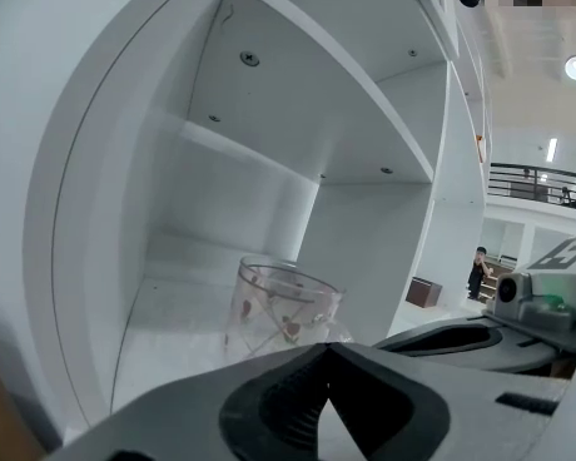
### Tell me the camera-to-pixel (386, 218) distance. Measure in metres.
0.231 m from the camera.

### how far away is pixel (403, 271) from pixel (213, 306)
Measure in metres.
My estimate is 0.246 m.

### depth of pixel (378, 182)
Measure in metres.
That's 0.254 m.

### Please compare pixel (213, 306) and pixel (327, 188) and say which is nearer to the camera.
That would be pixel (213, 306).

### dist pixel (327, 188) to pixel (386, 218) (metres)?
Roughly 0.146 m.

